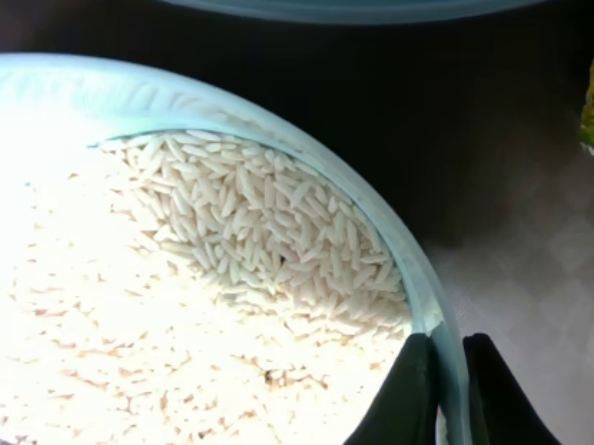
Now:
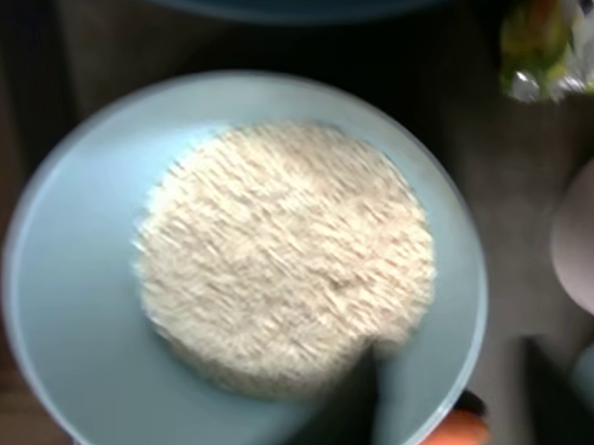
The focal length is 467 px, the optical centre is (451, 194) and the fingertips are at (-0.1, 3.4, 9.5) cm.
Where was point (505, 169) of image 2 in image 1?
[564, 243]
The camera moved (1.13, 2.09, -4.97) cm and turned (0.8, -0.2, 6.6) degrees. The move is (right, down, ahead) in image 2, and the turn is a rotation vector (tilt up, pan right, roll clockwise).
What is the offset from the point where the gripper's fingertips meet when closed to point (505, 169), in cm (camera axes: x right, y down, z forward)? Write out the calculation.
Same point in image 1: (564, 243)
Lens distortion: small
Without the rotation = (564, 243) rotated by (-0.8, 0.2, -6.6) degrees = (571, 236)
Parallax in y = 236 - 169 = 67 px
Pixels from centre = 236 - 194 = 42 px
Depth = (focal length × move down - pixels from centre × move ahead) / parallax = (467 × 2.09 - 42 × (-4.97)) / 67 = (976.03 - (-208.74)) / 67 = 1184.77 / 67 = 17.7 cm
Right of the camera = (x - centre x) × depth / focal length = (505 - 451) × 17.7 / 467 = 2.0 cm
Down from the camera = (y - centre y) × depth / focal length = (169 - 194) × 17.7 / 467 = -0.9 cm
From the fingertips = (right, down, depth) - fingertips = (2.0, -0.9, 17.7) - (-0.1, 3.4, 9.5) = (2.1, -4.3, 8.2) cm
Between the fingers? no
